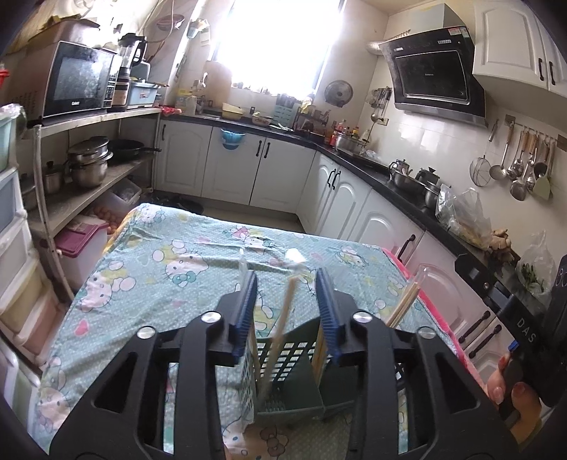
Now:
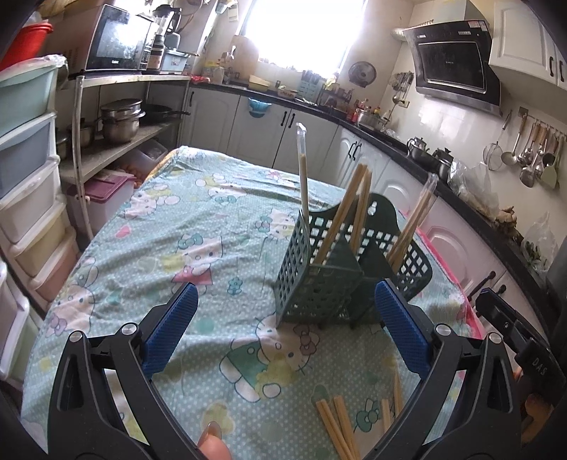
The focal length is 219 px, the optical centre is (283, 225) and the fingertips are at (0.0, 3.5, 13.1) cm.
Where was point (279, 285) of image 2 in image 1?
[244, 387]
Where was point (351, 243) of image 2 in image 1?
[313, 364]
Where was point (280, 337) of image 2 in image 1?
[246, 444]
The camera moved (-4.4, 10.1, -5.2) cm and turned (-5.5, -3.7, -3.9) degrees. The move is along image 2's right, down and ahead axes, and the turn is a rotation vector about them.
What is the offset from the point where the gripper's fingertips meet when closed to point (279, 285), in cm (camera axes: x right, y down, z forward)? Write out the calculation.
In image 1: (244, 387)
Lens distortion: too large to triangulate
Estimated depth: about 27.2 cm
Right of the camera = (x - centre x) * depth / focal length = (279 - 283) * 27.2 / 219 = -0.5 cm
Down from the camera = (y - centre y) * depth / focal length = (285 - 225) * 27.2 / 219 = 7.5 cm
Offset = (right, down, depth) - fingertips = (-0.5, 7.5, 27.2) - (0.0, 3.5, 13.1) = (-0.5, 4.0, 14.1) cm
Between the fingers? no
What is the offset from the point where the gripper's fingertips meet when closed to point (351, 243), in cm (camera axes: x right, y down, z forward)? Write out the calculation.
In image 1: (313, 364)
Lens distortion: too large to triangulate
Estimated depth: about 24.5 cm
Right of the camera: about 7.9 cm
Down from the camera: about 2.1 cm
Offset = (right, down, depth) - fingertips = (7.9, 2.1, 24.5) - (0.0, 3.5, 13.1) = (7.9, -1.4, 11.4) cm
Between the fingers? no
